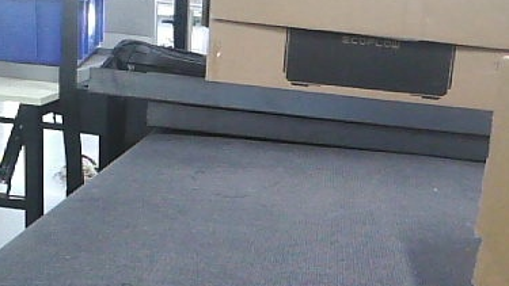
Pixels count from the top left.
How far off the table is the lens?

The camera is at 23.7 centimeters.

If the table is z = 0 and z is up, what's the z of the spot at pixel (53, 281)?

It's 0.0 centimeters up.

